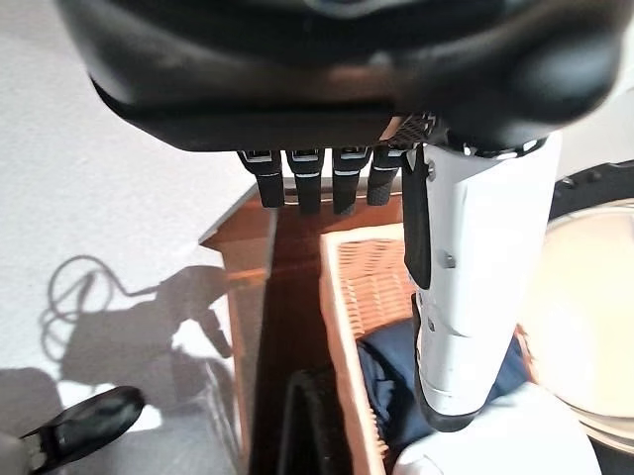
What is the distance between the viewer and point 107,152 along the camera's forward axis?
1.885ft

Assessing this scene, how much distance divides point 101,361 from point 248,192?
0.356m

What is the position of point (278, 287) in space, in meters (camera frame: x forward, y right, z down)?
(0.327, -0.046, 0.057)

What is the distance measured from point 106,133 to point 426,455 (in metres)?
0.681

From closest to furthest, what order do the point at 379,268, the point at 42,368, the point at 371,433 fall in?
the point at 371,433 → the point at 379,268 → the point at 42,368

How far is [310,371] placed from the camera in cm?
27.4

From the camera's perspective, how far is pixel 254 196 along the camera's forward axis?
1.081 feet

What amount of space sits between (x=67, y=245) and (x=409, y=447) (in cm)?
54.4

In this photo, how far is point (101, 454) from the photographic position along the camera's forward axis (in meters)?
0.428

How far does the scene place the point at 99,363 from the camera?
463 millimetres

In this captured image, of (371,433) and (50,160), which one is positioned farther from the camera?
(50,160)

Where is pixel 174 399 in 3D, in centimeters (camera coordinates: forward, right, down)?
(48.8, -22.6, 25.5)

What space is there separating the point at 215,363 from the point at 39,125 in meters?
0.496

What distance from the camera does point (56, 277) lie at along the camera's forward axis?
47.5cm

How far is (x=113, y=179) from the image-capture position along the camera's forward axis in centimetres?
56.4

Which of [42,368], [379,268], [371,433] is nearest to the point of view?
[371,433]

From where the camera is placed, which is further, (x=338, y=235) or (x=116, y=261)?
(x=116, y=261)

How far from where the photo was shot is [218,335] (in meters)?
0.550

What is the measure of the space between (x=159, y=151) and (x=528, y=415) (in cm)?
68.2

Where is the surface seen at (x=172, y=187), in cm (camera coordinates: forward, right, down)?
(61.1, -28.7, -8.3)

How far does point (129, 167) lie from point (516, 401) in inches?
26.05

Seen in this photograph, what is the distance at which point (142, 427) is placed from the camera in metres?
0.458

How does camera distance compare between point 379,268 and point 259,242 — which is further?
point 259,242
